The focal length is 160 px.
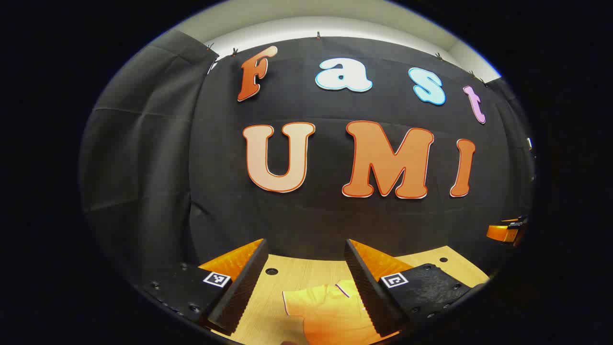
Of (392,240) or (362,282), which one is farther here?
(392,240)

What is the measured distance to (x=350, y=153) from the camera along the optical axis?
1.710 feet

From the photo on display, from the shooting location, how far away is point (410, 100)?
1.391 feet

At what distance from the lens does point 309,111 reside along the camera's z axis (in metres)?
0.543

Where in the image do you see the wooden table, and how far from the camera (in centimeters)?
(297, 268), 58.8 centimeters

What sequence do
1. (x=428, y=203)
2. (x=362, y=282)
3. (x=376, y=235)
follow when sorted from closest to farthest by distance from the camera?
(x=362, y=282) < (x=428, y=203) < (x=376, y=235)

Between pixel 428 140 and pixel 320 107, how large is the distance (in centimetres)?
43.9

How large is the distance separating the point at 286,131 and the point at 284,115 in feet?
0.267

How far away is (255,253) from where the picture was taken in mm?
112

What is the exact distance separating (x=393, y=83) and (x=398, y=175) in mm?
414

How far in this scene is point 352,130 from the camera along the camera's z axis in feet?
1.647

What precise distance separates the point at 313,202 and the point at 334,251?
0.297 meters

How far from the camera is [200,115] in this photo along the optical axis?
566mm

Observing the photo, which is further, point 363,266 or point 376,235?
point 376,235

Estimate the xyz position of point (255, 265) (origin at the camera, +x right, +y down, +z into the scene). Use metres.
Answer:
(-0.042, 0.084, 0.102)

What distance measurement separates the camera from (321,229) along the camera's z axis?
60.7 centimetres

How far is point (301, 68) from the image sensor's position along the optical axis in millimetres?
522

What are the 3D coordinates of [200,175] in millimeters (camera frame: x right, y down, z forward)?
(-489, -5, 586)
